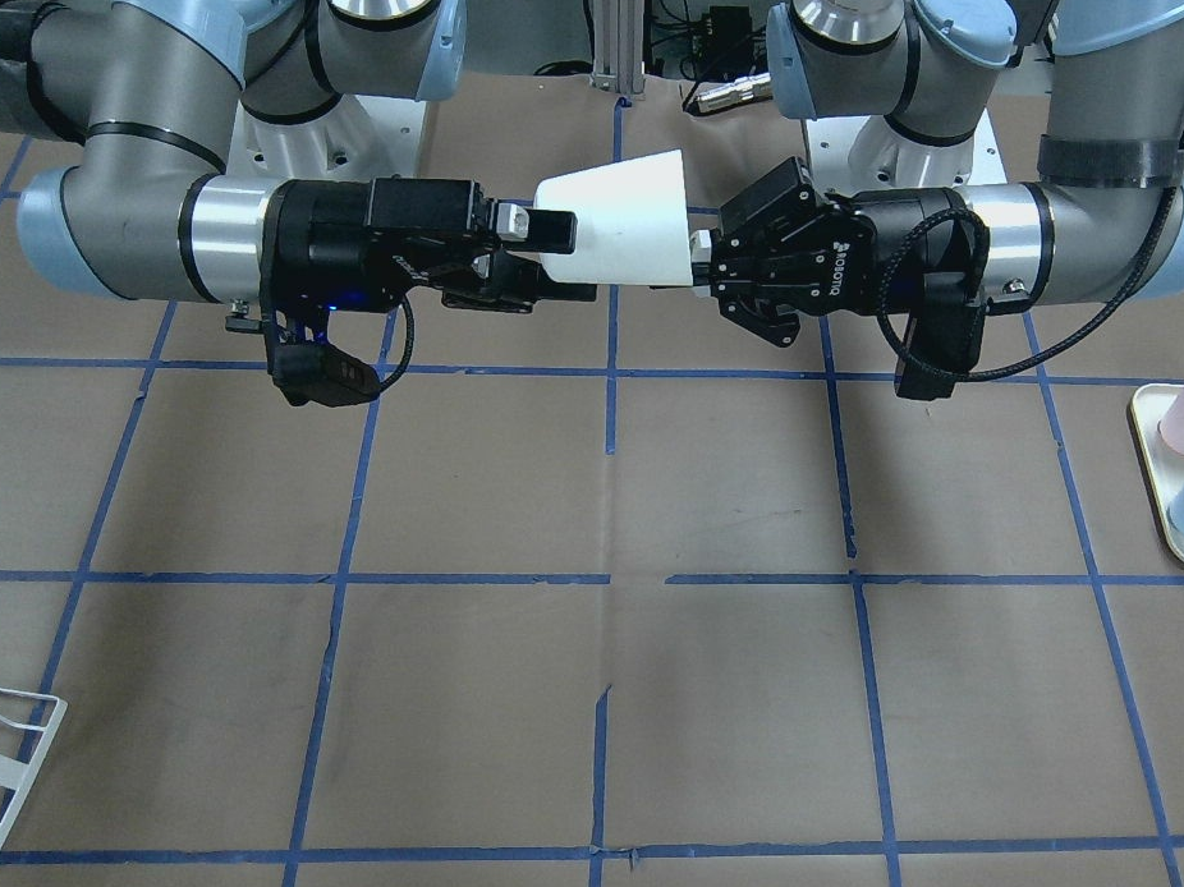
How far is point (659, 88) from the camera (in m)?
1.19
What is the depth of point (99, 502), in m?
0.87
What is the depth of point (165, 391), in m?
0.93
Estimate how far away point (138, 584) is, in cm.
82.9
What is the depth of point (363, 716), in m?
0.78
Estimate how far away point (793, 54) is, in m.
0.92
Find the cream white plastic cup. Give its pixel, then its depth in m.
(633, 229), 0.481 m
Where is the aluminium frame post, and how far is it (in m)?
(616, 5), 1.092 m
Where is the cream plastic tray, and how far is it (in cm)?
(1164, 468), 93.9 cm
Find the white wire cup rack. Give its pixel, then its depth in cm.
(33, 744), 74.6 cm
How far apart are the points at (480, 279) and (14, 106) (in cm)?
29.2
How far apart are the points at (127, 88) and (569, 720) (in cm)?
56.8
